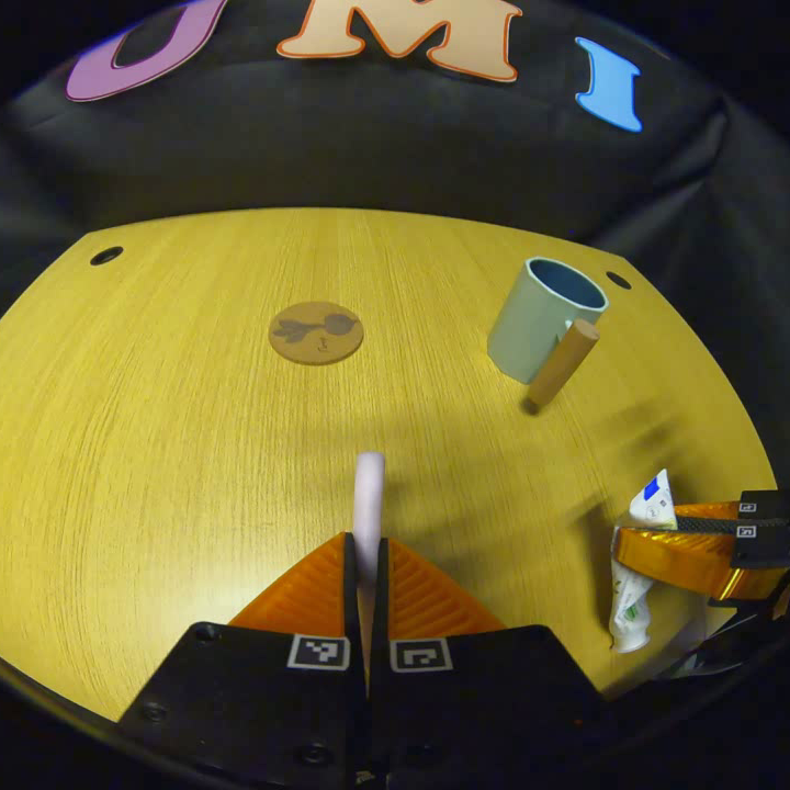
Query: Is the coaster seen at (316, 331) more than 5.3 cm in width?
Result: yes
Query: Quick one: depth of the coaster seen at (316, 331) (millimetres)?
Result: It's roughly 259 mm from the lens.
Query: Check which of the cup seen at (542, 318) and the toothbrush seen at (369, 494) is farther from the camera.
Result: the cup
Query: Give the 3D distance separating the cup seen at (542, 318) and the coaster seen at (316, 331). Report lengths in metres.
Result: They're about 0.165 m apart.
